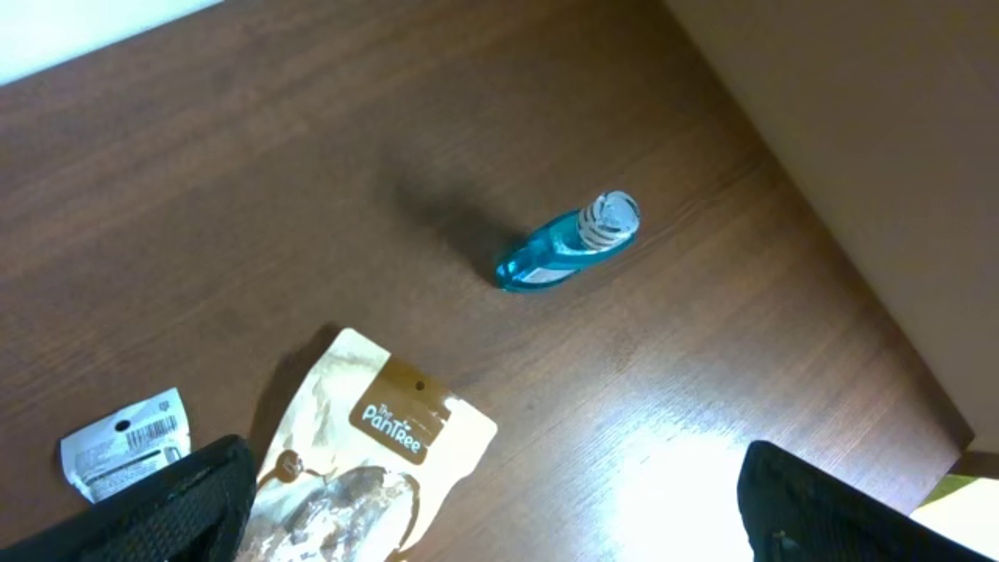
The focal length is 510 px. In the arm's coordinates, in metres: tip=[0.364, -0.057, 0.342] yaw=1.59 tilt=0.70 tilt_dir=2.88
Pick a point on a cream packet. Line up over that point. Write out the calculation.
Cream packet: at (383, 437)
Going straight down, the gripper lands at: (407, 416)
Offset right in the image ≈ -0.018 m
Offset up in the image ≈ -0.016 m
Image right, in the arm's axes = (cos(yaw), sin(yaw)) = (cos(1.59), sin(1.59)) = (-0.019, 1.000)
Image up, in the arm's axes = (-sin(yaw), cos(yaw)) = (-1.000, -0.019)
Move = offset right × image right + offset up × image up = -0.018 × (-0.019, 1.000) + (-0.016) × (-1.000, -0.019) = (0.016, -0.018) m
Goal = tip + move = (0.364, -0.057) + (0.016, -0.018) = (0.380, -0.075) m
Length of the move = √(0.016² + (-0.018)²) = 0.024 m
Lined up to begin with (within 0.02 m)? 0.024 ≥ 0.02, so no
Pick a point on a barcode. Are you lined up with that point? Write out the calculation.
Barcode: at (150, 431)
Going straight down, the gripper lands at: (407, 416)
Offset right in the image ≈ -0.188 m
Offset up in the image ≈ -0.011 m
Image right, in the arm's axes = (cos(yaw), sin(yaw)) = (cos(1.59), sin(1.59)) = (-0.019, 1.000)
Image up, in the arm's axes = (-sin(yaw), cos(yaw)) = (-1.000, -0.019)
Move = offset right × image right + offset up × image up = -0.188 × (-0.019, 1.000) + (-0.011) × (-1.000, -0.019) = (0.015, -0.188) m
Goal = tip + move = (0.364, -0.057) + (0.015, -0.188) = (0.379, -0.245) m
Length of the move = √(0.015² + (-0.188)²) = 0.189 m
Lined up (within 0.02 m)? 0.189 ≥ 0.02, so no
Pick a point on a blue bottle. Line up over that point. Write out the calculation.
Blue bottle: at (590, 233)
Going straight down, the gripper lands at: (407, 416)
Offset right in the image ≈ 0.105 m
Offset up in the image ≈ 0.118 m
Image right, in the arm's axes = (cos(yaw), sin(yaw)) = (cos(1.59), sin(1.59)) = (-0.019, 1.000)
Image up, in the arm's axes = (-sin(yaw), cos(yaw)) = (-1.000, -0.019)
Move = offset right × image right + offset up × image up = 0.105 × (-0.019, 1.000) + 0.118 × (-1.000, -0.019) = (-0.120, 0.103) m
Goal = tip + move = (0.364, -0.057) + (-0.120, 0.103) = (0.244, 0.046) m
Length of the move = √((-0.120)² + 0.103²) = 0.158 m
Lined up to begin with (within 0.02 m)? 0.158 ≥ 0.02, so no
